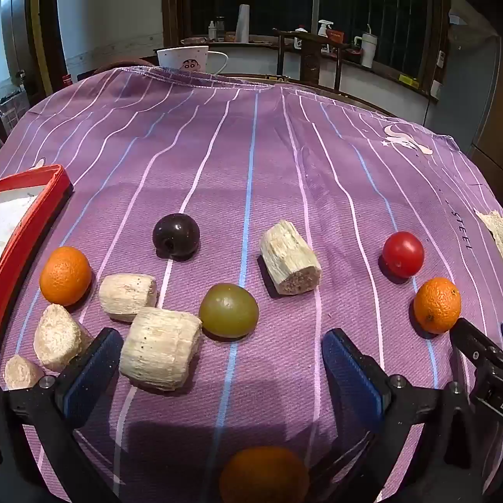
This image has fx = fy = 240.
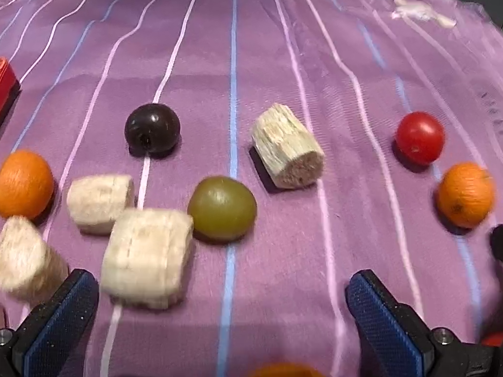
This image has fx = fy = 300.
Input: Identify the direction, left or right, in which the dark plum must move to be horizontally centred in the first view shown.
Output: right
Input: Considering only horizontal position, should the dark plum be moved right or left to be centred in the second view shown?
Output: right
